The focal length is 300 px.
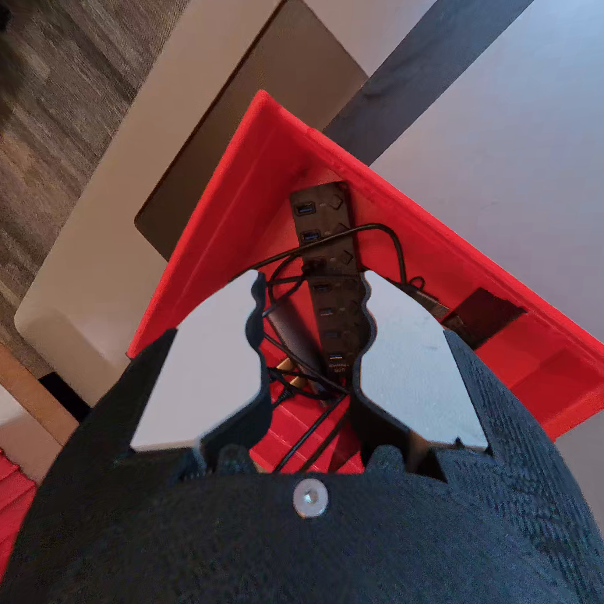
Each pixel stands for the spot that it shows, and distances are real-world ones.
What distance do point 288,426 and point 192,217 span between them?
0.629ft

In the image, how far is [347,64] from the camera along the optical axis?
0.225 metres

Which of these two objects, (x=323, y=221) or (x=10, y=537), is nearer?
(x=323, y=221)

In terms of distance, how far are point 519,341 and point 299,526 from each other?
271mm

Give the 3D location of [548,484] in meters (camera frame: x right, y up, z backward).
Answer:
(0.046, -0.034, -0.055)

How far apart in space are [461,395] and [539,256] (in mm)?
222

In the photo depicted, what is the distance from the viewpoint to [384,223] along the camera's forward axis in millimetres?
247

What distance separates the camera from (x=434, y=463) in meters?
0.060

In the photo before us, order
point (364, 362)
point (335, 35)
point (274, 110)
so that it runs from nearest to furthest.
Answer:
point (364, 362), point (274, 110), point (335, 35)

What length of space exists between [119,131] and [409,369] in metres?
0.355

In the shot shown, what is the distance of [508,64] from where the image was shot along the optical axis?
0.645ft

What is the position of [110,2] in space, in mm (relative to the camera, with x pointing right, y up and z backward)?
(-616, 968, -958)

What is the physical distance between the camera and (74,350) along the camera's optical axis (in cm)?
41.3

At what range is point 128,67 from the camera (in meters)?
1.009

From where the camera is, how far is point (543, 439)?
0.062 m

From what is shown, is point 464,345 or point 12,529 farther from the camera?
point 12,529

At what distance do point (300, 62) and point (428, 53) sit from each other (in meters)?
0.097

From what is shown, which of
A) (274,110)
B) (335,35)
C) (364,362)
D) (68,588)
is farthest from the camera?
(335,35)

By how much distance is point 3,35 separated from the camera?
1105 mm

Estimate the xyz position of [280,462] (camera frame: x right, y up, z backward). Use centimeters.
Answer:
(-1.6, -12.4, -23.4)

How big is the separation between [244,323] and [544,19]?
277 millimetres

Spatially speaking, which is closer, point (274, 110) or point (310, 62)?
point (274, 110)

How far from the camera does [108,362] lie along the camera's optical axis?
40.2 cm
